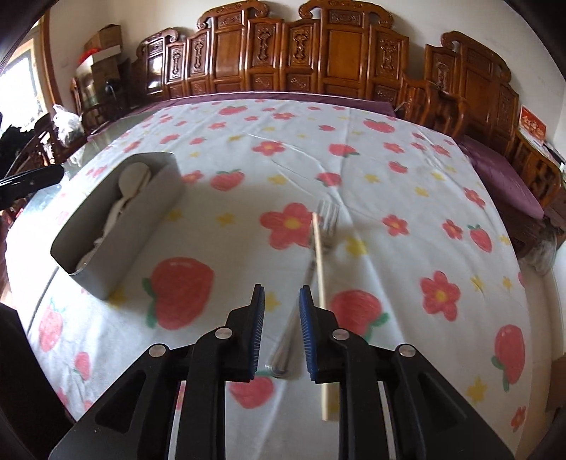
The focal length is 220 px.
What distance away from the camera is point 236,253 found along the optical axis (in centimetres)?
21.5

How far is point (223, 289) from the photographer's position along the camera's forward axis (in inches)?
7.45

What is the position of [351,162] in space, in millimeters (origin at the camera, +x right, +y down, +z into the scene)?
(108, -119, 315)

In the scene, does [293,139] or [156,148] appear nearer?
[293,139]

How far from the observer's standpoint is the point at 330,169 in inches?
11.89

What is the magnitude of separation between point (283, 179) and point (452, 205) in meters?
0.262

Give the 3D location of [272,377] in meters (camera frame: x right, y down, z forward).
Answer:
(-0.007, 0.105, 0.141)

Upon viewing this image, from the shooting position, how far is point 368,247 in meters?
0.213

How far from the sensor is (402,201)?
0.846 ft

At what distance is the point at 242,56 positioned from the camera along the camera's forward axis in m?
0.956

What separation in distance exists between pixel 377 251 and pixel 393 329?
0.083 metres

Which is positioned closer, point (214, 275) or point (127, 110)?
point (214, 275)

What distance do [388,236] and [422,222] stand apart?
2.52 inches

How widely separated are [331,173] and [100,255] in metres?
0.304

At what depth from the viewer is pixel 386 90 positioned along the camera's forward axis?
0.856m

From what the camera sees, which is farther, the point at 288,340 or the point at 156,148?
the point at 156,148

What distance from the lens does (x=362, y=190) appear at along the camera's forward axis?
0.890 ft
